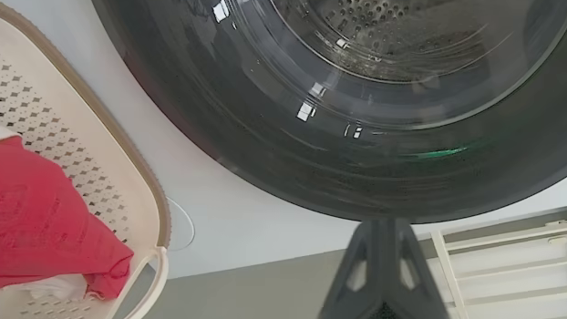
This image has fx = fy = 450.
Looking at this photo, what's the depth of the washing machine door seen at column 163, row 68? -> 43.9 centimeters.
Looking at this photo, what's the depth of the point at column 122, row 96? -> 51.6 centimeters.
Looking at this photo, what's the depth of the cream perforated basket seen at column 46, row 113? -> 52.6 centimeters.
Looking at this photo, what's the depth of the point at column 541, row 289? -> 165.5 centimeters.
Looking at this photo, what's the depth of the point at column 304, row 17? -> 45.7 centimeters.
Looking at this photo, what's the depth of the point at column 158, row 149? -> 54.6 centimeters.
